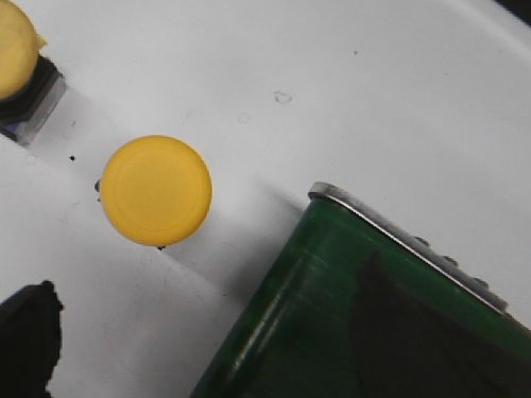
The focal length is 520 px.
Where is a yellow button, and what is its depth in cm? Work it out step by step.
Location: (155, 183)
Endpoints: (106, 165), (205, 215)
Span in pixels = √((205 - 106)² + (215 - 165)²) = 111 px
Real span ≈ 3.8 cm
Depth = focal length · real span / span in pixels = 520 · 3.8 / 111 = 17.8 cm
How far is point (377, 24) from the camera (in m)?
0.28
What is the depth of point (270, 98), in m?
0.26
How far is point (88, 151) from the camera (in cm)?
24.8
